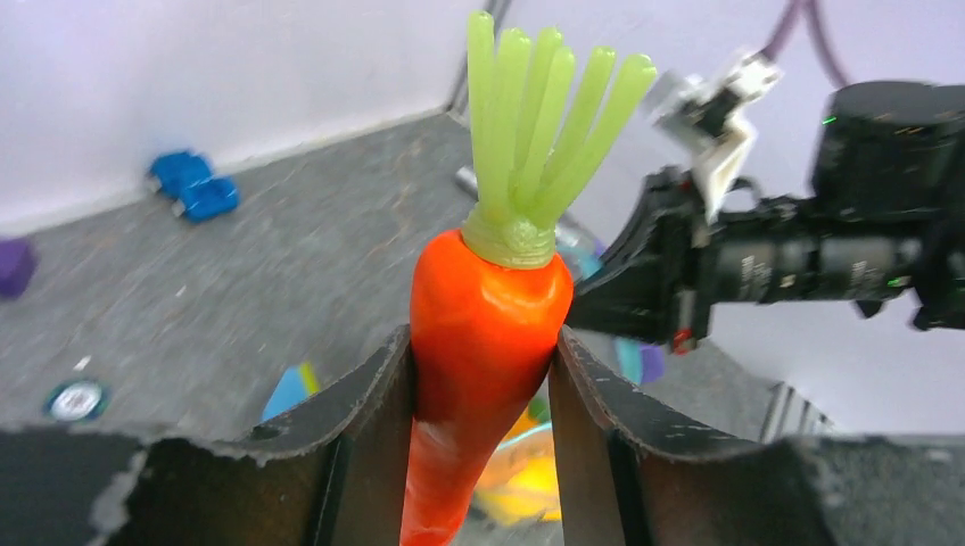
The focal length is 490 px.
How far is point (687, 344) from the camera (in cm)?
30.1
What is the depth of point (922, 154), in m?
0.226
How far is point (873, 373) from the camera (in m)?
0.683
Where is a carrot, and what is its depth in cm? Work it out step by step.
Pixel: (491, 279)
Opposite edges: (414, 272), (568, 308)
Size in the image = √((568 - 414)² + (308 - 272)²) = 158 px
True size ≈ 3.9 cm
Depth = focal length · true size / size in the image = 490 · 3.9 / 158 = 12.1 cm
